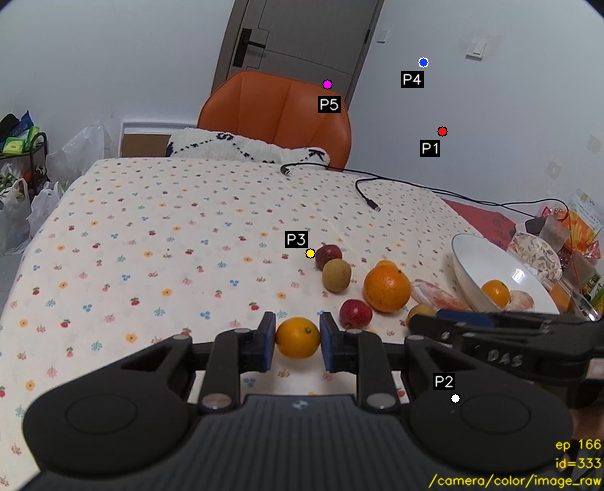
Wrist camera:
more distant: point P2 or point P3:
point P3
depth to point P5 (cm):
154
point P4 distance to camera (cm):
109
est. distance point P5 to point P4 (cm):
65
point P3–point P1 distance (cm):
116
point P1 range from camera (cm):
107
